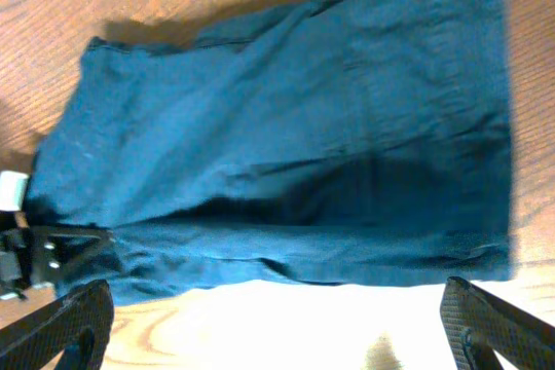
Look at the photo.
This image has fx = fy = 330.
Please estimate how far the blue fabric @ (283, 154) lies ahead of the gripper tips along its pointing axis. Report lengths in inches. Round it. 9
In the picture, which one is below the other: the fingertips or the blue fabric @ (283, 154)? The fingertips
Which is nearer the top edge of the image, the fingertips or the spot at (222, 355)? The fingertips
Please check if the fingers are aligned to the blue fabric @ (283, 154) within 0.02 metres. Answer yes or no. No
